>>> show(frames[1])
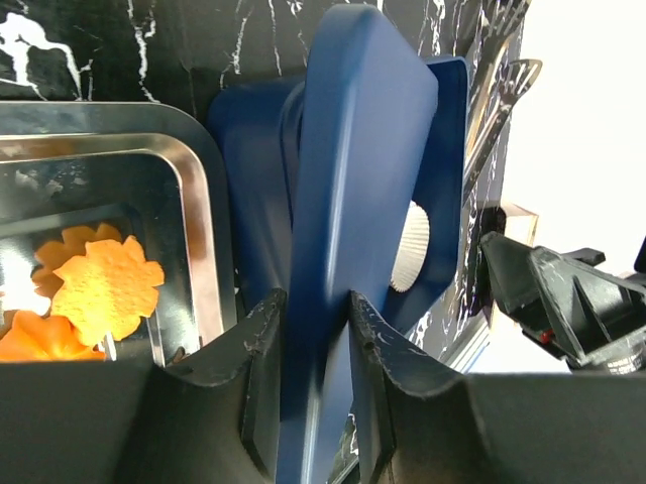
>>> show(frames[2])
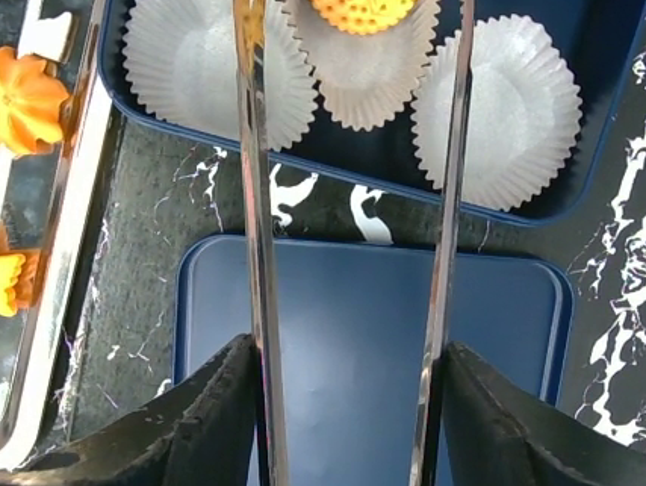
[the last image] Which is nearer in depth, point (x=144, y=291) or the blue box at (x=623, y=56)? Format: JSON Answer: {"value": "blue box at (x=623, y=56)"}
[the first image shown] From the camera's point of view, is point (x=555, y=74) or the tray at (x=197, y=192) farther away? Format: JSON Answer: {"value": "point (x=555, y=74)"}
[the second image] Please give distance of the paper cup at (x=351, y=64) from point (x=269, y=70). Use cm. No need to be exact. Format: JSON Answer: {"value_cm": 3}
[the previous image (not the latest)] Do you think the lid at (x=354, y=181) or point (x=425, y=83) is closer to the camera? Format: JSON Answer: {"value": "lid at (x=354, y=181)"}
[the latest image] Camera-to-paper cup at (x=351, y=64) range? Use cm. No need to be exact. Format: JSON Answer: {"value_cm": 25}
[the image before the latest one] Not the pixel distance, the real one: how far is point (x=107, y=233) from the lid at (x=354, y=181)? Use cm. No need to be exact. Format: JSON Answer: {"value_cm": 11}
